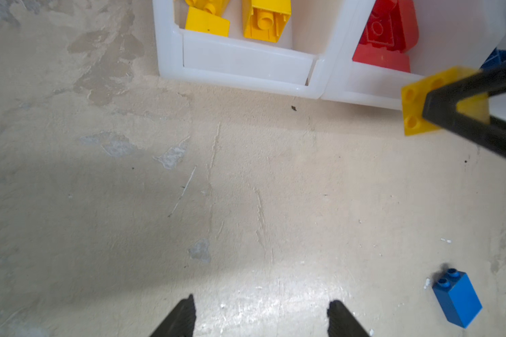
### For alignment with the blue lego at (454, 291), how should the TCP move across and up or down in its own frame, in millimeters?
180 mm right; 93 mm down.

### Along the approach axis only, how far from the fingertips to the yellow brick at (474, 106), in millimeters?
About 73 mm.

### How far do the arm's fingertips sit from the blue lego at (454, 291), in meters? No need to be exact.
About 0.22 m.

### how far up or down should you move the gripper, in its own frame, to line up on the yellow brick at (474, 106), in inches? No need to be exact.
3 in up.

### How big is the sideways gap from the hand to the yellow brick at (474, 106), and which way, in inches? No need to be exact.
5 in right.

